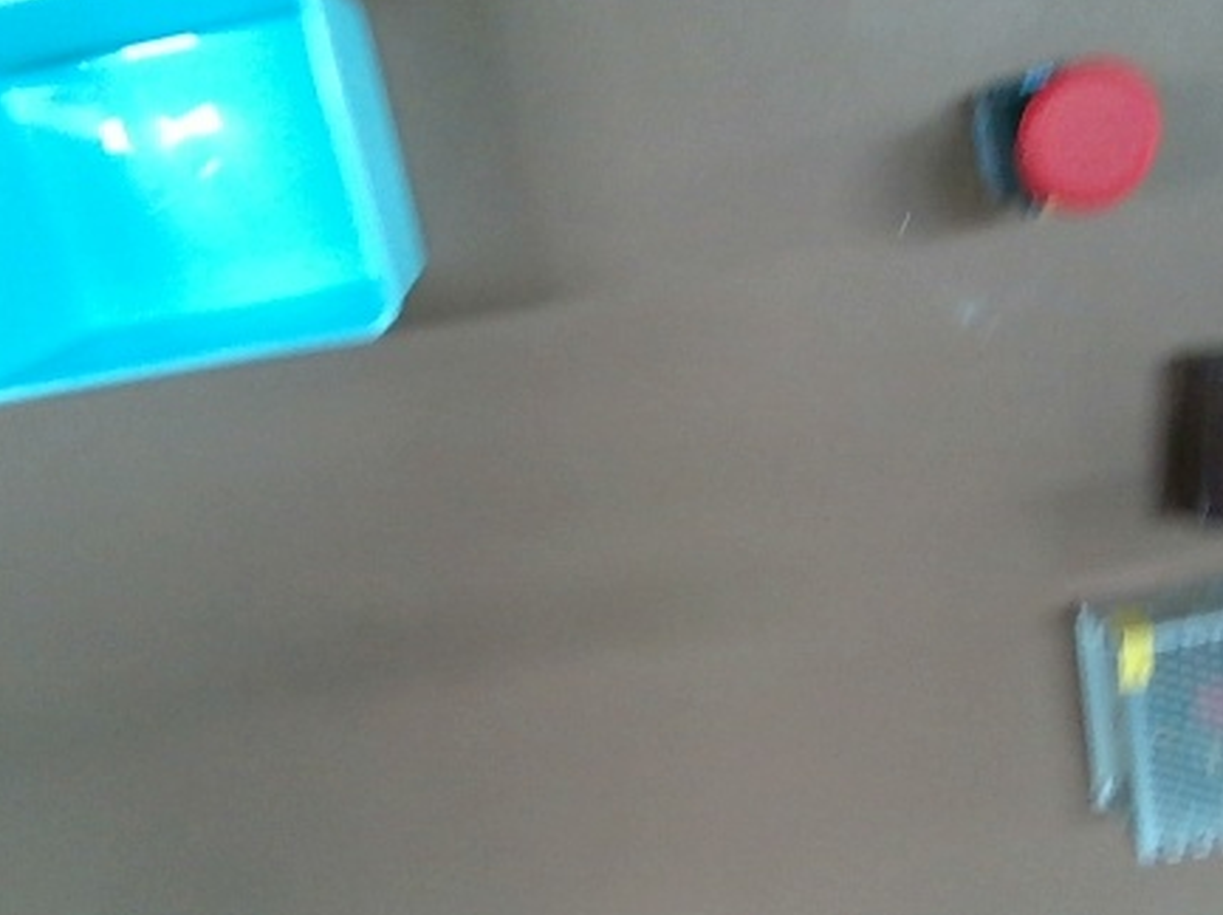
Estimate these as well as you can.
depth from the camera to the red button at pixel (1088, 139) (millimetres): 301
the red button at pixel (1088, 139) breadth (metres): 0.039
